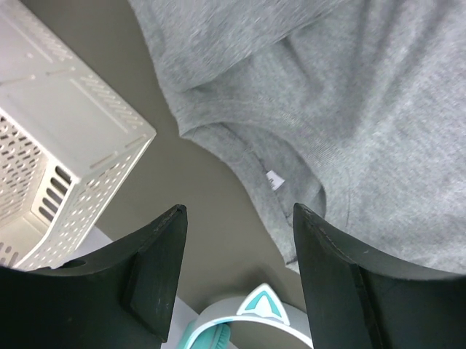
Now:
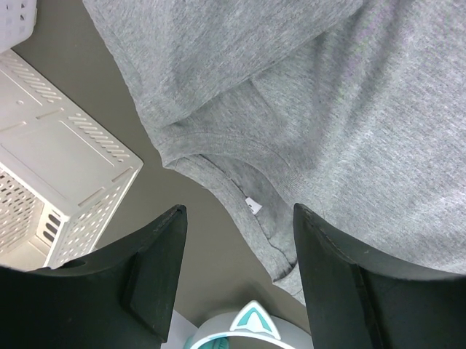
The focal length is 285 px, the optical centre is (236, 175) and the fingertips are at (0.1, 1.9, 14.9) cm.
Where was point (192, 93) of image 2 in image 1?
[221, 51]
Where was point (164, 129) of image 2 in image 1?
[184, 94]
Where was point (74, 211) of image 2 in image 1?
[86, 172]
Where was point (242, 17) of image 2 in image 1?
out of view
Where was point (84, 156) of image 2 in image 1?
[95, 119]
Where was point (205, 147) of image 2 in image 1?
[229, 114]
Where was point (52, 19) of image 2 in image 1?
out of view
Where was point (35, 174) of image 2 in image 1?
[43, 129]
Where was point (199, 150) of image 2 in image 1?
[221, 118]
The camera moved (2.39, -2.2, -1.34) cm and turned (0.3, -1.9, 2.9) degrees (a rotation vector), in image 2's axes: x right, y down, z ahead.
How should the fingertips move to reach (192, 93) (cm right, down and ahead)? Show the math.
Match in image 1: (221, 51)
Lens distortion: small
With the camera's turn undone = (221, 51) rotated by (-0.3, 1.9, -2.9) degrees = (224, 54)
Shift in y = 54 - 93 = -39 px
Pixels from centre = 54 - 175 = -121 px
Depth = (focal length · move down - pixels from centre · move ahead) / shift = (285 · (-2.2) - (-121) · (-1.34)) / (-39) = (-627 - 162.14) / (-39) = -789.14 / (-39) = 20.2 cm
Right of the camera = (x - centre x) · depth / focal length = (192 - 236) · 20.2 / 285 = -3.1 cm
Down from the camera = (y - centre y) · depth / focal length = (93 - 175) · 20.2 / 285 = -5.8 cm
Offset = (right, down, depth) - fingertips = (-3.1, -5.8, 20.2) - (0.1, 1.9, 14.9) = (-3.2, -7.7, 5.3) cm
Would closing now pinch that exact spot? no
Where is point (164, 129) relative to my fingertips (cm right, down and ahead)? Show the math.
Match in image 1: (184, 94)
Lens distortion: small
With the camera's turn undone = (184, 94) rotated by (-0.3, 1.9, -2.9) degrees = (190, 99)
Shift in y = 99 - 129 = -30 px
Pixels from centre = 99 - 175 = -76 px
Depth = (focal length · move down - pixels from centre · move ahead) / shift = (285 · (-2.2) - (-76) · (-1.34)) / (-30) = (-627 - 101.84) / (-30) = -728.84 / (-30) = 24.3 cm
Right of the camera = (x - centre x) · depth / focal length = (164 - 236) · 24.3 / 285 = -6.1 cm
Down from the camera = (y - centre y) · depth / focal length = (129 - 175) · 24.3 / 285 = -3.9 cm
Offset = (right, down, depth) - fingertips = (-6.1, -3.9, 24.3) - (0.1, 1.9, 14.9) = (-6.2, -5.8, 9.4) cm
Would closing now pinch that exact spot? no
